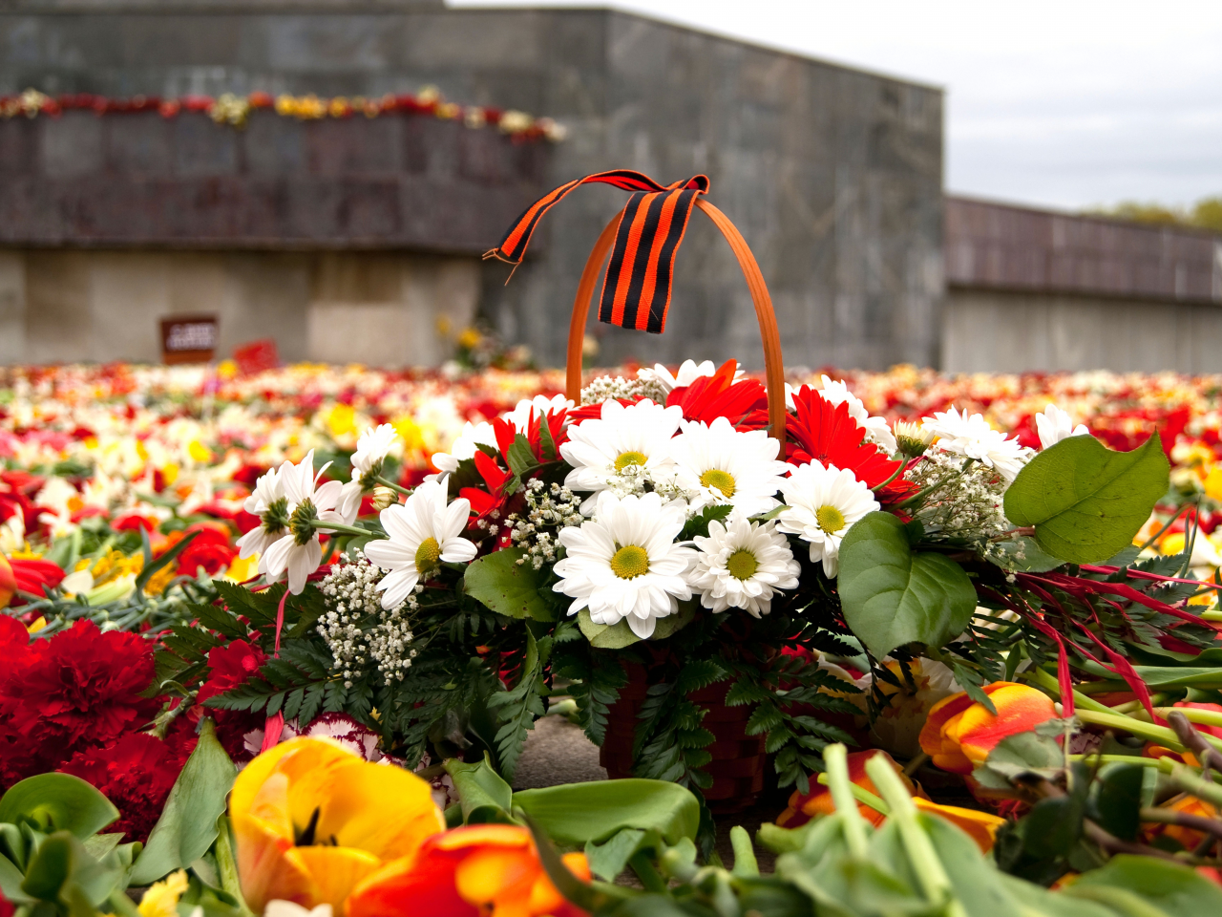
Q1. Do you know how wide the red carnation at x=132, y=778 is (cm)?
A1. 5.6 cm

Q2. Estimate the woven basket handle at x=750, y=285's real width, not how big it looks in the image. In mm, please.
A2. Maybe 101 mm.

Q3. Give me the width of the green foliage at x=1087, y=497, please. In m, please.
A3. About 0.056 m.

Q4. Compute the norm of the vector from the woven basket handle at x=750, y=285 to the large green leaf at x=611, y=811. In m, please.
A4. Around 0.259 m.

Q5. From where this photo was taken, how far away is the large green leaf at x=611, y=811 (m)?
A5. Estimated at 0.723 m.

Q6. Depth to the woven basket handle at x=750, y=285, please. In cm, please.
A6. The depth is 81.0 cm.

